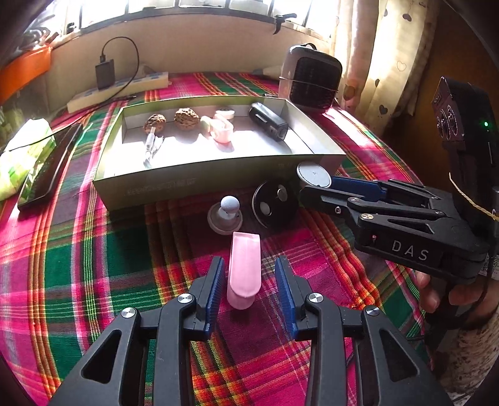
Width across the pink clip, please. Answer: 18 mm
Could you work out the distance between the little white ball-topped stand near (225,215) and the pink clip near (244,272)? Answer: 44 mm
